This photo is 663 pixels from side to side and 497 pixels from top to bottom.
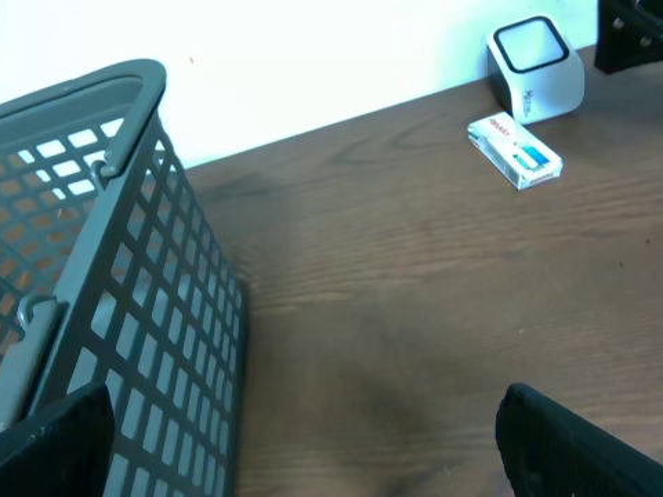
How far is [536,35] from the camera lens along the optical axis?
1.895 ft

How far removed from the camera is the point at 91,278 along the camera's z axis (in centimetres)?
20.7

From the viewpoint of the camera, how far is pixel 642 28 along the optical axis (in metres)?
0.301

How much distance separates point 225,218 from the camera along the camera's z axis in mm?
640

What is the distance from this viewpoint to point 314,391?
1.402 feet

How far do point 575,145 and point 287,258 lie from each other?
36.7 cm

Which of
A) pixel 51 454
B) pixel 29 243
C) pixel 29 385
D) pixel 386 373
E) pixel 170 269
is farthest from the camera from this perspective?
pixel 29 243

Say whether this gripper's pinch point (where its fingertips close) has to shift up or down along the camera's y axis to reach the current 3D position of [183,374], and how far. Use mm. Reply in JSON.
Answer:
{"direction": "down", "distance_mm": 54}

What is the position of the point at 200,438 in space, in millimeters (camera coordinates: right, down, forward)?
(-95, 137, 319)

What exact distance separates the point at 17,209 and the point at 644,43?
0.553 m

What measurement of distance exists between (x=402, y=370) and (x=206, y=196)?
0.424 meters

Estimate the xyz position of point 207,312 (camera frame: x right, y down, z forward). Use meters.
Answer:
(-0.103, 0.053, 0.367)

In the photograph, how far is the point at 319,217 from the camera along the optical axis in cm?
58.7

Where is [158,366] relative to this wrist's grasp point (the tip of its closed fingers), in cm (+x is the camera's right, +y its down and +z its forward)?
(-10.1, 4.0, 17.7)

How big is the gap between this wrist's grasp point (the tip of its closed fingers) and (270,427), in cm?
35.0

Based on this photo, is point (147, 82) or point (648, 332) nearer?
point (147, 82)

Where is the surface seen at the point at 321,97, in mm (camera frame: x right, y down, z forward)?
(-17, -233, 692)

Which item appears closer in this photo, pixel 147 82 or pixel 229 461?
pixel 147 82

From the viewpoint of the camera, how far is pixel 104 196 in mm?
240

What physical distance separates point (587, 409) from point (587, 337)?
64mm

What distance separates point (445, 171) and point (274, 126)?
0.297 m

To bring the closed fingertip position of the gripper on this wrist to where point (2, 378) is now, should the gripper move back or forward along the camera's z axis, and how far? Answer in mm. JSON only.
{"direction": "forward", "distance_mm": 69}

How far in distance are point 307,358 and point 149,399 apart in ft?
0.700

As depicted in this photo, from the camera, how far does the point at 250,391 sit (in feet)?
1.460

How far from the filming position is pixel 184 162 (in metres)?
0.763

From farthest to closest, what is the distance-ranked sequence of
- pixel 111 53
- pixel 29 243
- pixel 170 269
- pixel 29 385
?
pixel 111 53 → pixel 29 243 → pixel 170 269 → pixel 29 385
